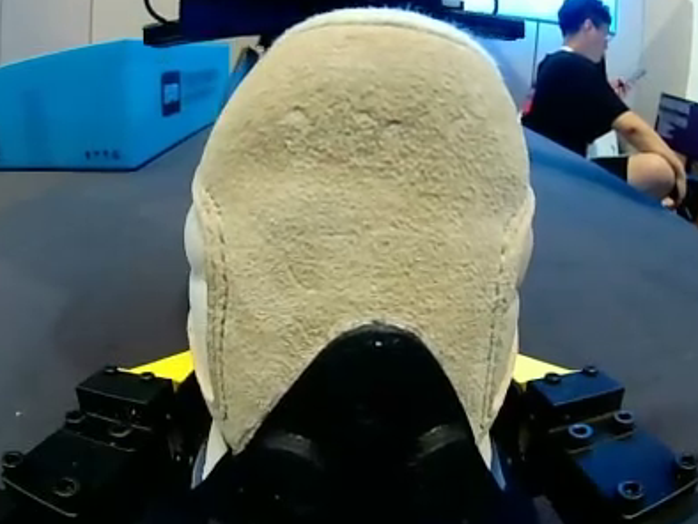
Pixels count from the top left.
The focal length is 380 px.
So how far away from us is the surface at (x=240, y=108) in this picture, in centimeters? It's 5.6 centimeters away.
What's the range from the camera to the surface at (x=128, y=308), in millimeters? Roughly 167 millimeters.
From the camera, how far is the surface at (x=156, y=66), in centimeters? Roughly 34.5 centimeters.
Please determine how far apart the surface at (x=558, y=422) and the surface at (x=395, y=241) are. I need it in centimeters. Roughly 5.1 centimeters.
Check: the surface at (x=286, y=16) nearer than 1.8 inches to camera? No.
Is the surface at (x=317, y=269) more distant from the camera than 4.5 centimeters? Yes.
